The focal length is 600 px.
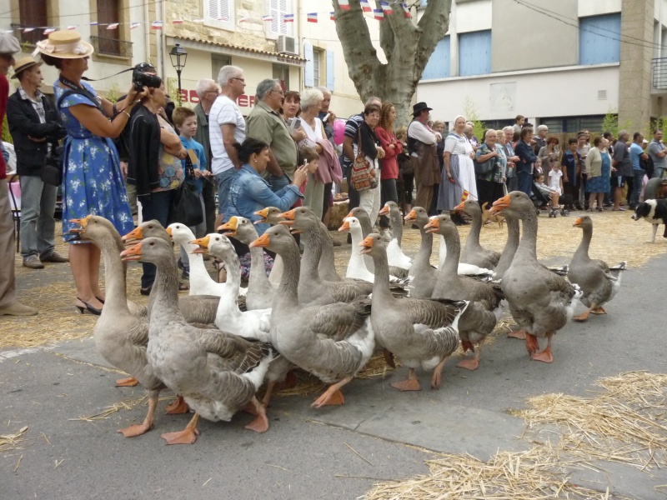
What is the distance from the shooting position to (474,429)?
3.34 metres

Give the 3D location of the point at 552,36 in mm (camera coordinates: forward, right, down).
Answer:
(28609, 10403, -10165)

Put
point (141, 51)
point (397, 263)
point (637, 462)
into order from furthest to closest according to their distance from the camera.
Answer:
point (141, 51) > point (397, 263) > point (637, 462)

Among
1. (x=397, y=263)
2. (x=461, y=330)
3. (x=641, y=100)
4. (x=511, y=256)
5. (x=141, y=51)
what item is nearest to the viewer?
(x=461, y=330)

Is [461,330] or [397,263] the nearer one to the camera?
[461,330]

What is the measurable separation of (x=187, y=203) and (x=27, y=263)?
3.07 metres

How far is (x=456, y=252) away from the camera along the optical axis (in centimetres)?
464

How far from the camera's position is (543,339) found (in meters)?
5.07

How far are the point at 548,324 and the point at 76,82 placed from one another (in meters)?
4.32

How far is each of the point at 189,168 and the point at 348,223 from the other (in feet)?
6.22

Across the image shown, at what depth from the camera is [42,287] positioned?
677 centimetres

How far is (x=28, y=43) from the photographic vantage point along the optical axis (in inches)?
664

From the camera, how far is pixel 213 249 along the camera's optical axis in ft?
13.7

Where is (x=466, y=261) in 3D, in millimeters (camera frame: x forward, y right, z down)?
(6020, 1330, 113)

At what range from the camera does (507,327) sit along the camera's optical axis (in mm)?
5523

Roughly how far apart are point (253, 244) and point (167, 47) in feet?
65.8

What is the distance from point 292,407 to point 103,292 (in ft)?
10.7

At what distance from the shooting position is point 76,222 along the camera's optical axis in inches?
165

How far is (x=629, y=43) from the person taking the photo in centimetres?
2698

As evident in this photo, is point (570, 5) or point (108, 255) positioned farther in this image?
point (570, 5)

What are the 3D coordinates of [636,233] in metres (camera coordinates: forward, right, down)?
(11.70, 5.89, -0.32)

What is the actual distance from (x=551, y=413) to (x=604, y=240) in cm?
812

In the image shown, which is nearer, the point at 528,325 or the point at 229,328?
the point at 229,328
